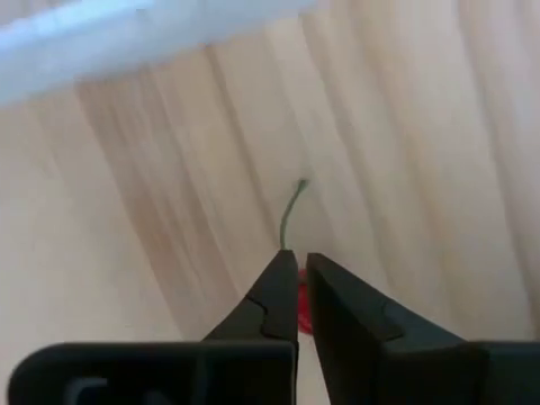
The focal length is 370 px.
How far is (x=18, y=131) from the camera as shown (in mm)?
138

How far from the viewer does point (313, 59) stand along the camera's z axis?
5.62 inches

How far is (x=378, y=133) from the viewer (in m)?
0.15

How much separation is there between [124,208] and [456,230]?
137 mm

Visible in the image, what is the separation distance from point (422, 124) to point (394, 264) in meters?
0.06

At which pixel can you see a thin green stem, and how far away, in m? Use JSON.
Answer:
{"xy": [287, 214], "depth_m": 0.149}

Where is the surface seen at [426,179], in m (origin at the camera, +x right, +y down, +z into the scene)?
(0.065, -0.009, 0.151)

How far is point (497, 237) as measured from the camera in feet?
0.51

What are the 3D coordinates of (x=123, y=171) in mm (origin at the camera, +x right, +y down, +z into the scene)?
(-58, -12, 143)

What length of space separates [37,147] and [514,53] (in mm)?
193

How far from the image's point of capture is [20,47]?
135 mm

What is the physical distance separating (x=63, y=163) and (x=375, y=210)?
4.97 inches

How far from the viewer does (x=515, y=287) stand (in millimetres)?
159

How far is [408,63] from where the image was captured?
0.477ft

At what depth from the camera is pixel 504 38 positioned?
147 millimetres
